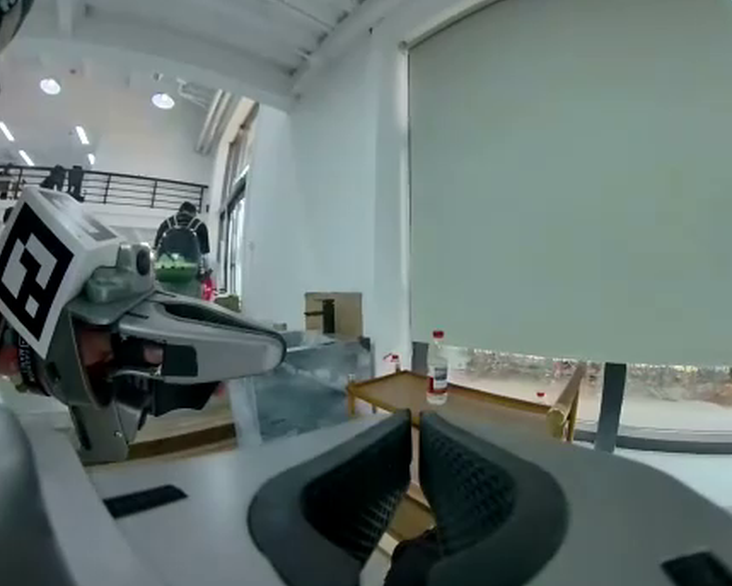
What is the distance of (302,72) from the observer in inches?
73.34

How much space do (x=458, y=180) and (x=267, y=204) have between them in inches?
80.46

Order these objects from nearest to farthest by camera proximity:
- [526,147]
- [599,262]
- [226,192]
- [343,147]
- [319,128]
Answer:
[599,262]
[526,147]
[343,147]
[319,128]
[226,192]

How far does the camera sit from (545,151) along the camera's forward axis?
78.6cm

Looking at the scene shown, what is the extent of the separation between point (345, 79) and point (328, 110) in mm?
254

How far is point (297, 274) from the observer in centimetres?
193.5

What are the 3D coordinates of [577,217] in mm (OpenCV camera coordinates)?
(760, -273, 720)

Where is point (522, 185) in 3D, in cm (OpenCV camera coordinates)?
(63.1, -44.3, 87.6)

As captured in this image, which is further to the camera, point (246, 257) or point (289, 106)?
point (246, 257)

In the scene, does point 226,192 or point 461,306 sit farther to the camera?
point 226,192

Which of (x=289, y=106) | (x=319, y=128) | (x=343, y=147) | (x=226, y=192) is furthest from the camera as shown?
(x=226, y=192)

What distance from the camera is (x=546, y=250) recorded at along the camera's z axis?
82.1 cm

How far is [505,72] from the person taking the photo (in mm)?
863

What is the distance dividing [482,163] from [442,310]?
72.7cm

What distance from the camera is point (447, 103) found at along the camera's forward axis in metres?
1.129

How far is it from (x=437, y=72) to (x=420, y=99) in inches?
7.65

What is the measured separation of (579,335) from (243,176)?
512.3 cm

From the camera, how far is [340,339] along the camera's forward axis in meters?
1.206

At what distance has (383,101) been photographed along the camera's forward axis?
4.163 ft

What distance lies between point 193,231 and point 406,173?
176.4 cm

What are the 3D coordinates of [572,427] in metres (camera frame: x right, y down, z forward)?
(0.589, 0.416, 0.567)

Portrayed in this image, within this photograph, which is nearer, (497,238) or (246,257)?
(497,238)

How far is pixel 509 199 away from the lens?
928 millimetres
